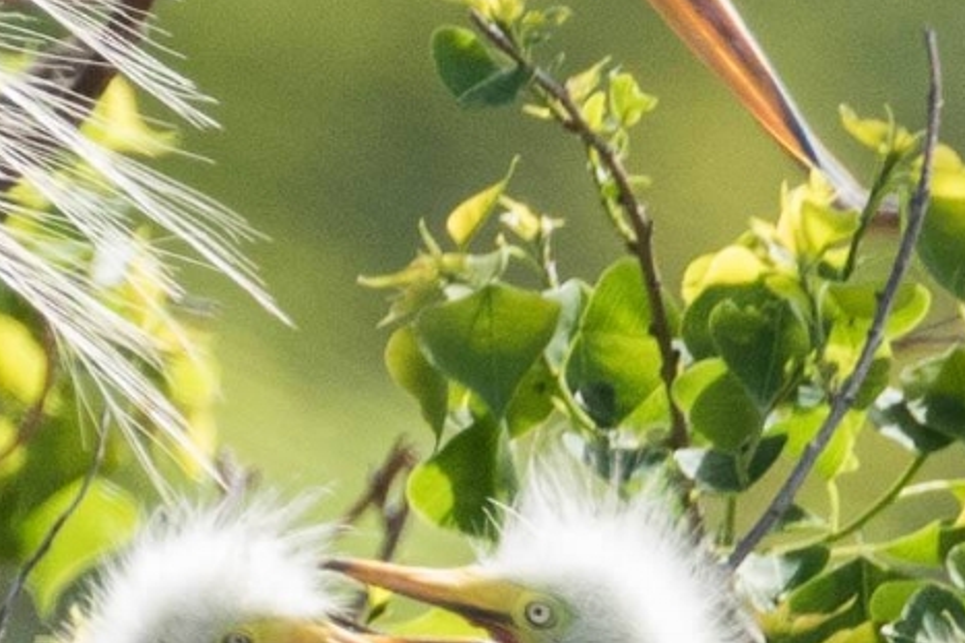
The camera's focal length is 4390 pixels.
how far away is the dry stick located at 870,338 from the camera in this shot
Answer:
101.7 centimetres.
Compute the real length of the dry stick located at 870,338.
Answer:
13.2 centimetres.
